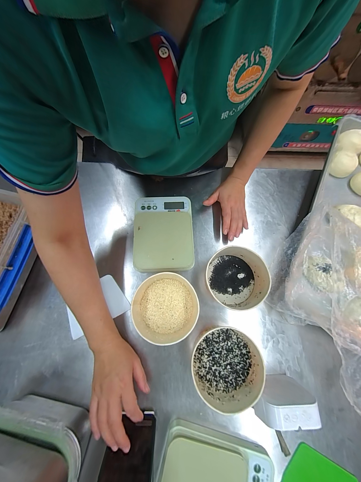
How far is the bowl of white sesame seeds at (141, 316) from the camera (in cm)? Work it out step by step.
Edges: (165, 272), (165, 345)
True size: about 15.6 cm
Size in pixels = 345 - 272 = 73 px
Focal length: about 170 px
Depth = focal length * true size / size in pixels = 170 * 15.6 / 73 = 36.3 cm
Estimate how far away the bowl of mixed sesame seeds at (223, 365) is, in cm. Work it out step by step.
Edges: (227, 326), (227, 415)
True size: about 17.4 cm
Size in pixels = 415 - 326 = 89 px
Depth = focal length * true size / size in pixels = 170 * 17.4 / 89 = 33.2 cm
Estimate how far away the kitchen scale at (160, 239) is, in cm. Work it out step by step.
Edges: (162, 196), (162, 271)
True size: about 18.5 cm
Size in pixels = 271 - 196 = 75 px
Depth = focal length * true size / size in pixels = 170 * 18.5 / 75 = 41.9 cm
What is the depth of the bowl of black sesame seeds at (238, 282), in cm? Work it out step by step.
Edges: (205, 278), (271, 279)
True size: about 14.7 cm
Size in pixels = sqrt((271 - 205)^2 + (279 - 278)^2) = 66 px
Depth = focal length * true size / size in pixels = 170 * 14.7 / 66 = 37.9 cm
